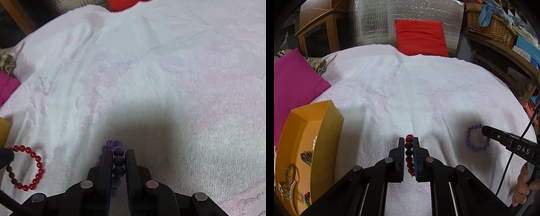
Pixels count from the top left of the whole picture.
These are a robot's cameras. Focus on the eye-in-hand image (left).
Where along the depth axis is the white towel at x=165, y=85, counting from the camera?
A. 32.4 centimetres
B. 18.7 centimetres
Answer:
B
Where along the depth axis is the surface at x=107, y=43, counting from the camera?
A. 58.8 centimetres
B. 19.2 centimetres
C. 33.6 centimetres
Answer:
C
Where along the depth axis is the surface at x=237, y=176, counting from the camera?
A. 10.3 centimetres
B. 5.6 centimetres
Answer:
A
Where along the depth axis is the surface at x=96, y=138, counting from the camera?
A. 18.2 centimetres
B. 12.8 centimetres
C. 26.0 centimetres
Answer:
A
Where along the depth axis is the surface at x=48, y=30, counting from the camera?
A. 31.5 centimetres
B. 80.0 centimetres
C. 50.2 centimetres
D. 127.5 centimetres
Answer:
C
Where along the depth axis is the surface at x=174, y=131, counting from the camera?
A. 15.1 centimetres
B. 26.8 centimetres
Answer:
A
